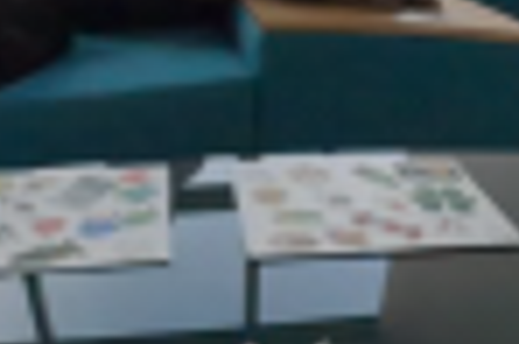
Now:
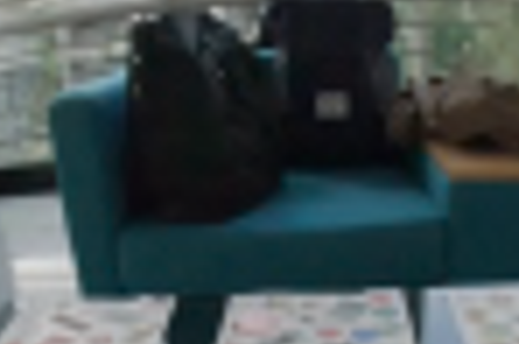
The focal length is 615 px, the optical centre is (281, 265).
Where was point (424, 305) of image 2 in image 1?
[192, 183]
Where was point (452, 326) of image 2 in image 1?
[231, 212]
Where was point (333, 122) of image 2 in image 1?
out of view
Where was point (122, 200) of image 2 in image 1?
out of view
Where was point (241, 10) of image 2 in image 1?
out of view
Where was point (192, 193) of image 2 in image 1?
out of view
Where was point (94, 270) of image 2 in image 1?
out of view
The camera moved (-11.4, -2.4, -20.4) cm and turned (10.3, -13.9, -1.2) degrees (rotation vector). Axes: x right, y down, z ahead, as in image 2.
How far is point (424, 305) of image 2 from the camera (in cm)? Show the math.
Match in image 1: (192, 183)
Lens distortion: small
Without the rotation = (192, 183) rotated by (-10.3, 13.9, 1.2) degrees = (343, 294)
Parallax in x = 343 - 424 = -81 px
Pixels from centre = 343 - 281 = 62 px
Depth = (focal length * move right - pixels from centre * move ahead) / parallax = (615 * (-11.4) - 62 * (-20.4)) / (-81) = (-7011 - (-1264.8)) / (-81) = -5746.2 / (-81) = 70.9 cm
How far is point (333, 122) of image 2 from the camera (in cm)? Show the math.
Match in image 1: out of view, so can't triangulate
Depth by eye ≈ 139.1 cm
